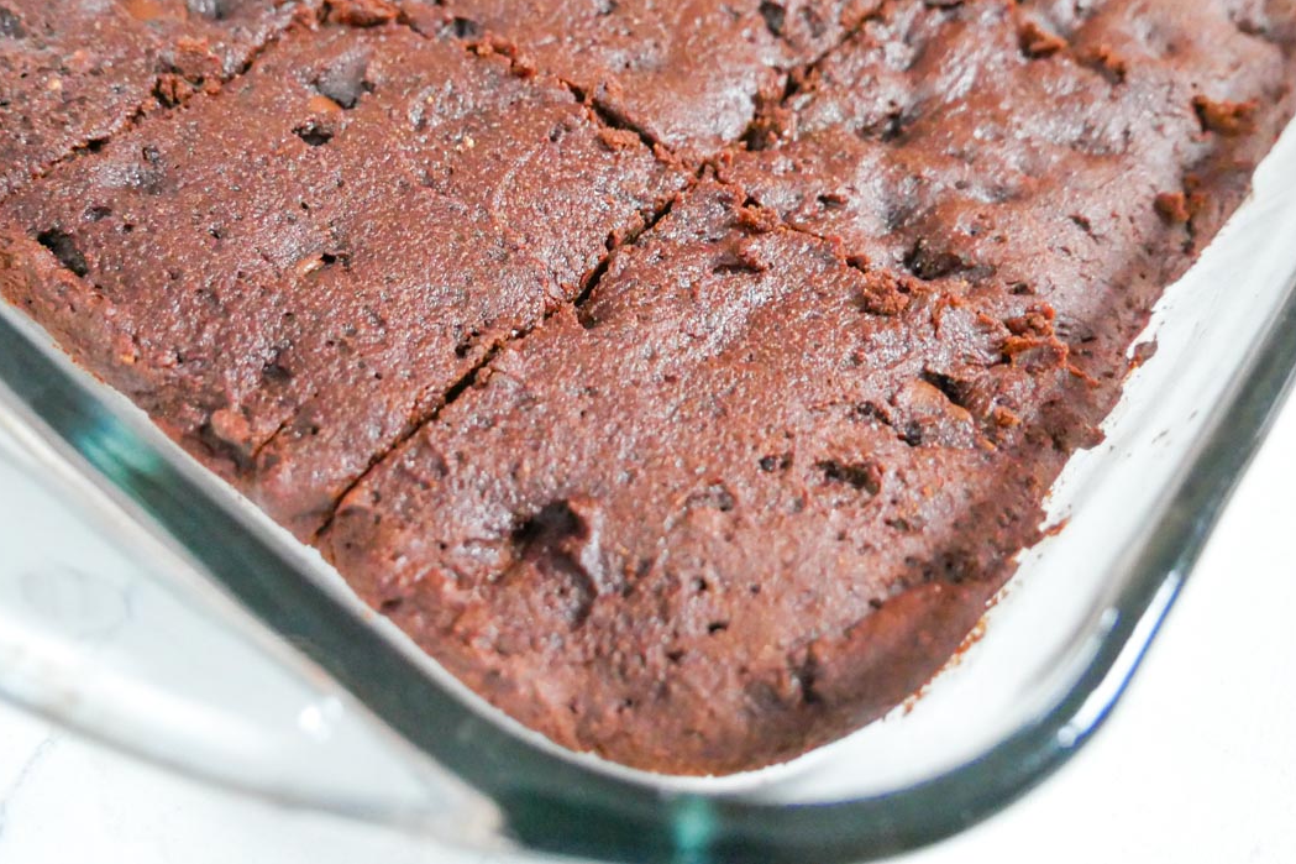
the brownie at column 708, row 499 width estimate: 0.060 metres.
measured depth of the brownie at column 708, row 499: 0.192 metres.
